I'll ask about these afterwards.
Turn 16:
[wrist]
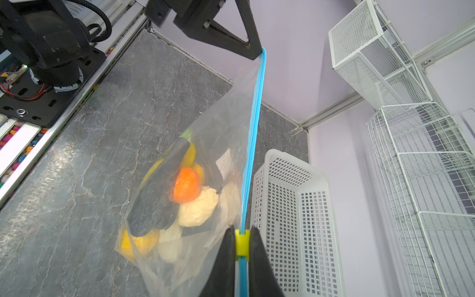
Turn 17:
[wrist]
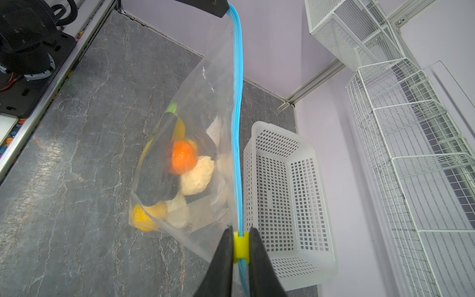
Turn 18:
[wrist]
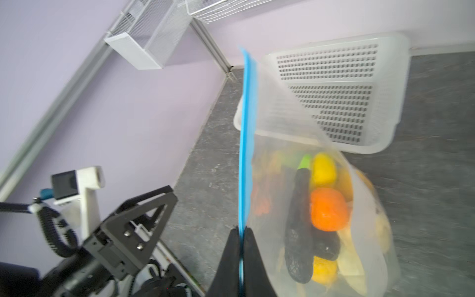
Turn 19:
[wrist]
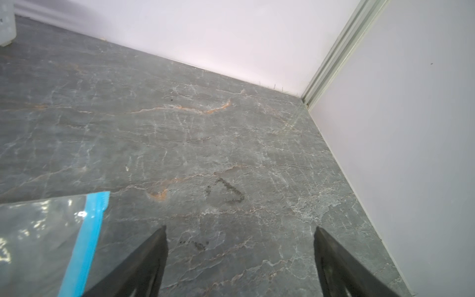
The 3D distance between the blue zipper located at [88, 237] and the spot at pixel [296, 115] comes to 0.394 m.
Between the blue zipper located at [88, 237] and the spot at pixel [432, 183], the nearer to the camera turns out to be the blue zipper located at [88, 237].
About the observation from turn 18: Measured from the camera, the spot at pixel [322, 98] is 0.476 m away.
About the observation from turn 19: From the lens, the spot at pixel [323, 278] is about 0.083 m away.
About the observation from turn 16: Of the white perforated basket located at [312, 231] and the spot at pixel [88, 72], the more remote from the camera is the white perforated basket located at [312, 231].
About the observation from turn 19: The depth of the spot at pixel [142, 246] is 0.075 m.
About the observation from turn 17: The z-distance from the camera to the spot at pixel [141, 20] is 0.528 m.
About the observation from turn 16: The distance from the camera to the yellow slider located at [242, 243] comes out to 0.084 m.
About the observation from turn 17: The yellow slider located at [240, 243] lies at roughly 0.085 m from the camera.
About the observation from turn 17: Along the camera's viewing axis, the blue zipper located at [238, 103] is 0.100 m out.
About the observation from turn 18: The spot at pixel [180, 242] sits 0.538 m from the camera.
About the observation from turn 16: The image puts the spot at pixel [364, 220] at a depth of 0.494 m.
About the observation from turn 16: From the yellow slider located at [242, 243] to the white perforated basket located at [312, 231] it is 0.509 m.
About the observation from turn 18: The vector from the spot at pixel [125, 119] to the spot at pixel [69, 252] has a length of 0.427 m.
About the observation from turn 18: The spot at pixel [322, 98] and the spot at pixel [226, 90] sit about 0.403 m from each other.
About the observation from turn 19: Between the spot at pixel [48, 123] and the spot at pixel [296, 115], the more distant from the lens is the spot at pixel [296, 115].
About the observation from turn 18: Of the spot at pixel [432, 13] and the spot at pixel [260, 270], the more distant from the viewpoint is the spot at pixel [432, 13].
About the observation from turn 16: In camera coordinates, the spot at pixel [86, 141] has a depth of 0.321 m.
